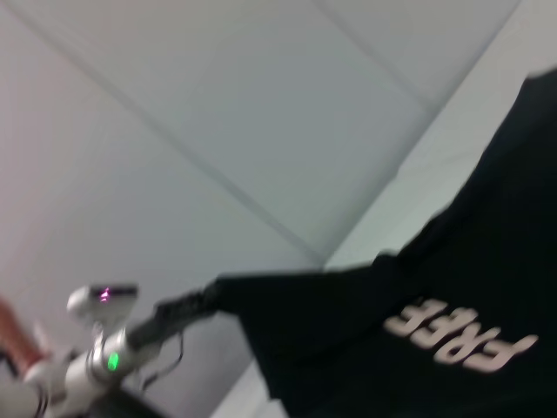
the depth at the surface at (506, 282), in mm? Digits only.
465
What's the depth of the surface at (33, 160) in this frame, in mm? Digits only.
843
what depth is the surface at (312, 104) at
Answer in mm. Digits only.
971
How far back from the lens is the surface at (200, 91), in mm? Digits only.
913
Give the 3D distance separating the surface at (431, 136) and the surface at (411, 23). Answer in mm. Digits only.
245
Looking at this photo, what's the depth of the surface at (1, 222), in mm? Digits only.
833
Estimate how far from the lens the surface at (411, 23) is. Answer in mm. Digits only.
1019
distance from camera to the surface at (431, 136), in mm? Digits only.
931
